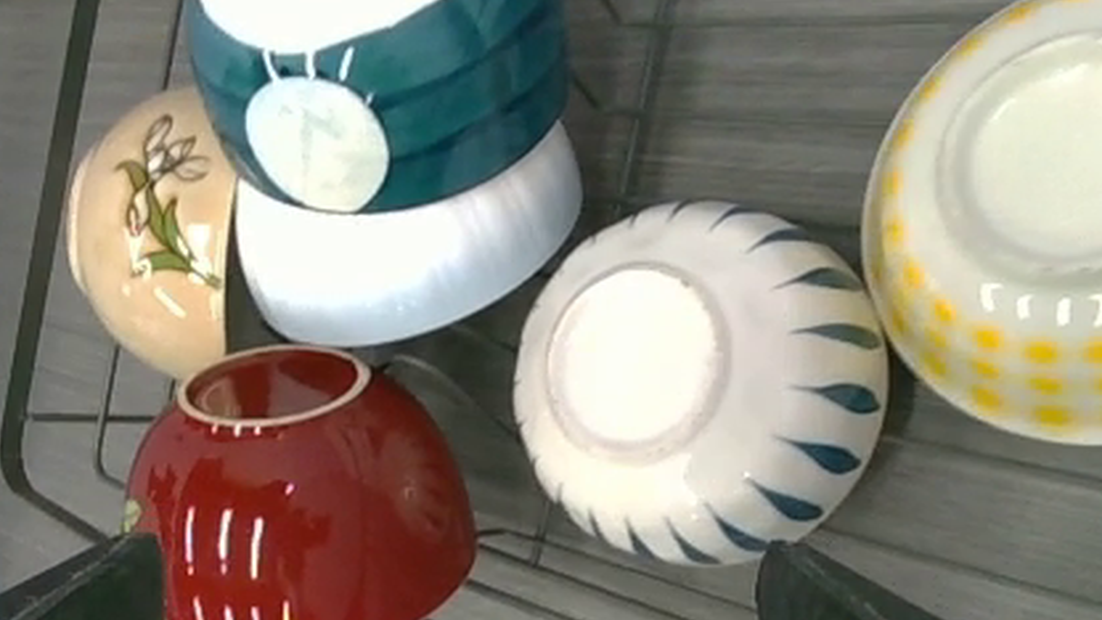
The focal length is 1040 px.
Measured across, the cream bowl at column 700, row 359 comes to 4.1 inches.
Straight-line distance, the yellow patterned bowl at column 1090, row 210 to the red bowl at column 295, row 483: 8.0 inches.
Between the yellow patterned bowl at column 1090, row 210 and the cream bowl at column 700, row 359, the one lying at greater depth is the cream bowl.
